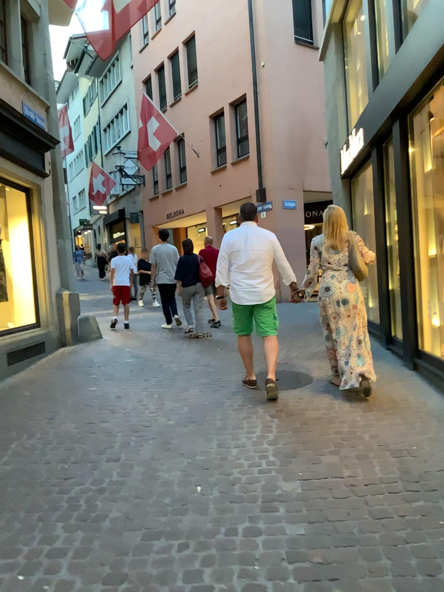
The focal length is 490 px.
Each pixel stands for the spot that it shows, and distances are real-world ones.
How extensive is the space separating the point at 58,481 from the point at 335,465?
1.70 meters

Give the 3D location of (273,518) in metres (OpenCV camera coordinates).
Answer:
(0.26, 1.15, 2.48)

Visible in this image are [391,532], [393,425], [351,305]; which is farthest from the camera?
[351,305]

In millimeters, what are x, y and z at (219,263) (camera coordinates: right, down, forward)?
(-12, -243, 4625)

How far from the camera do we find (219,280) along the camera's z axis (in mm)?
4621

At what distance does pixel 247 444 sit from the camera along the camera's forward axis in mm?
3418

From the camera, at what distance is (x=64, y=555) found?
7.50 ft

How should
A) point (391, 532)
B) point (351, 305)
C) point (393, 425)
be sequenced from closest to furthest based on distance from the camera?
1. point (391, 532)
2. point (393, 425)
3. point (351, 305)

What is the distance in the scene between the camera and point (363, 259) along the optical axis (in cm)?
430

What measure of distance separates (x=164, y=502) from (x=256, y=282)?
7.28 ft

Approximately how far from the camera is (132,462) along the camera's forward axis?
127 inches

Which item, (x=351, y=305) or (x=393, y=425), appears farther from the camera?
(x=351, y=305)

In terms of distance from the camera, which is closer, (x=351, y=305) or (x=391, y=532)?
(x=391, y=532)

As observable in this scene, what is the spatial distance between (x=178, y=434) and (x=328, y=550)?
5.55ft

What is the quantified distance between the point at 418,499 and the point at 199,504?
1.15m

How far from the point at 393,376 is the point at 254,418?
5.06 ft

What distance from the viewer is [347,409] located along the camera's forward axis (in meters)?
3.96

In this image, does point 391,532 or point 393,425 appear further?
point 393,425

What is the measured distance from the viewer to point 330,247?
4.40 metres

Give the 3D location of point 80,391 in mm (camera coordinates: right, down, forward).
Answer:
(-1402, 1014, 4930)

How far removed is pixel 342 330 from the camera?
4297 mm

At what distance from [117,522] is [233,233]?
9.00 feet

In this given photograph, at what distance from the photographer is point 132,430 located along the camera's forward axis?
3820mm
